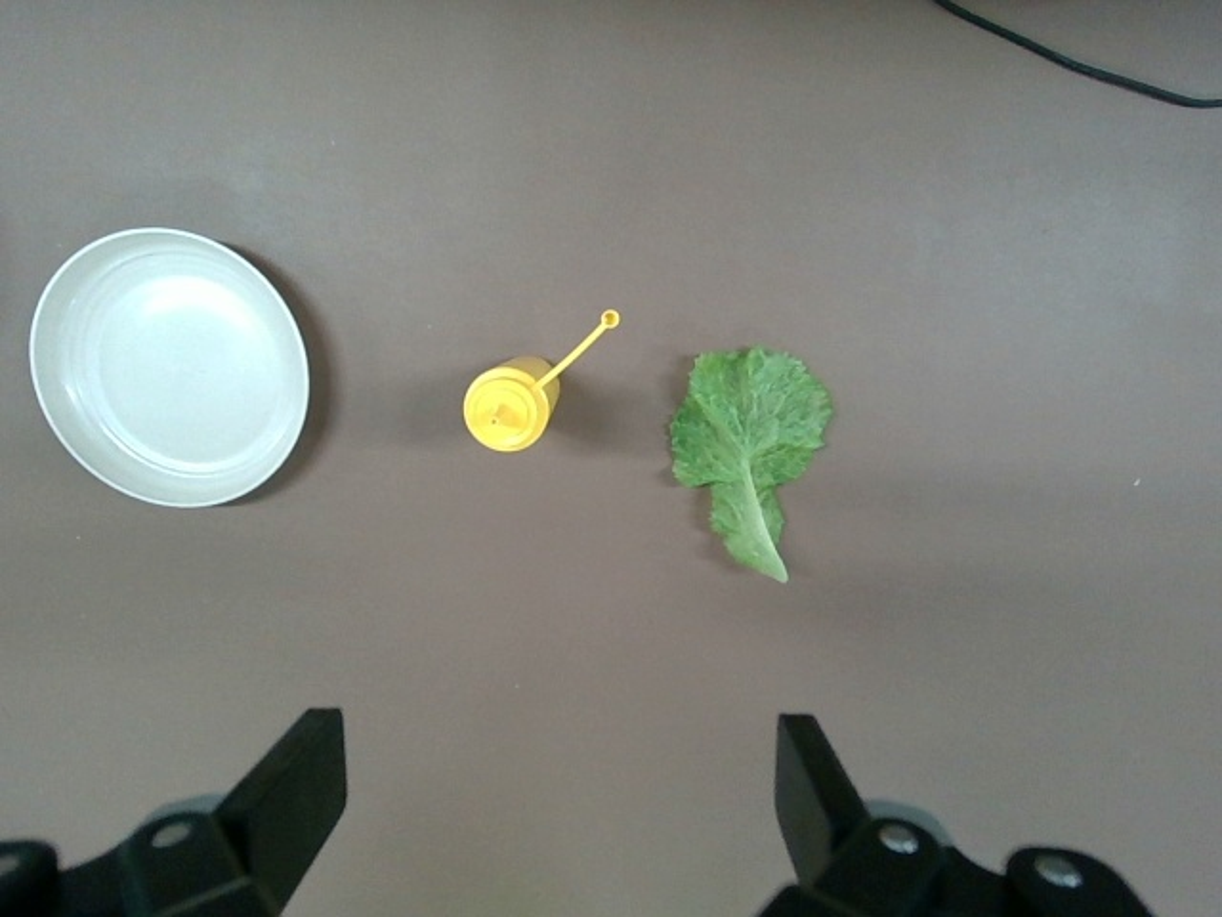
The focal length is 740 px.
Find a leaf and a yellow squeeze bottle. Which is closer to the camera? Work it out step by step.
Leaf: at (753, 415), depth ≈ 53.8 cm
Yellow squeeze bottle: at (510, 400), depth ≈ 40.1 cm
Comparison: 40.1 < 53.8
Closer to the camera: yellow squeeze bottle
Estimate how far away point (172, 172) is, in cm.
52.0
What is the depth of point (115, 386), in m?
0.542
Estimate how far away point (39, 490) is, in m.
0.565
